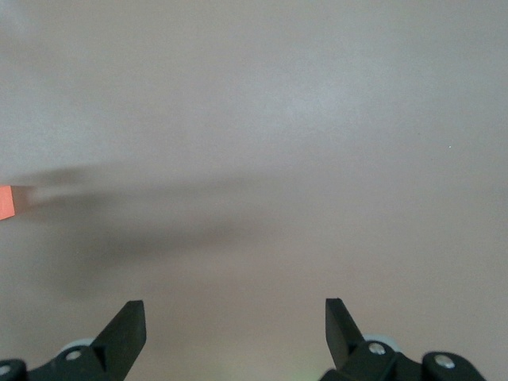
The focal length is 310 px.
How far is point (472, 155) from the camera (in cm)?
58.3
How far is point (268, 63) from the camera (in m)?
0.56
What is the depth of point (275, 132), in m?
0.59
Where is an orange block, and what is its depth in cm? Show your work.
Position in the image: (5, 190)
Endpoints: (7, 186), (7, 217)
Size in the image = 217 − 186 = 31 px
True size ≈ 6.5 cm
Depth = focal length × true size ÷ size in the image = 310 × 6.5 ÷ 31 = 65.0 cm
